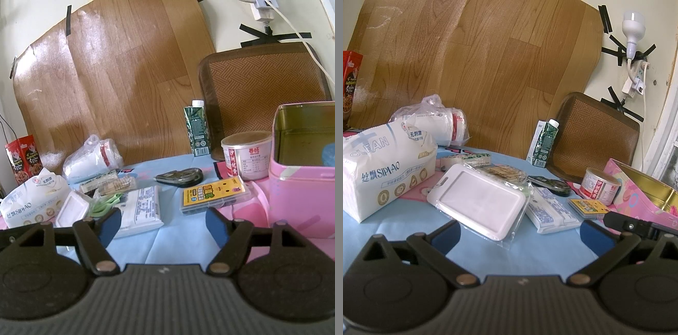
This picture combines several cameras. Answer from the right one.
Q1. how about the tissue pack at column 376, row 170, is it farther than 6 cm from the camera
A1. Yes

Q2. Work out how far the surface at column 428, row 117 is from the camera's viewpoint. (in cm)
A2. Roughly 36.2 cm

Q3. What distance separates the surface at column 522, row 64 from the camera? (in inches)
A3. Roughly 17.9 in

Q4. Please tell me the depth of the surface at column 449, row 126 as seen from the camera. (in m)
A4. Roughly 0.379 m

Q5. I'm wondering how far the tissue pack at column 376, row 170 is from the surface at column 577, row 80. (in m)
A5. Roughly 0.534 m

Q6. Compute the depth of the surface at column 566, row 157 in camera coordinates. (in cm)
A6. Roughly 56.1 cm

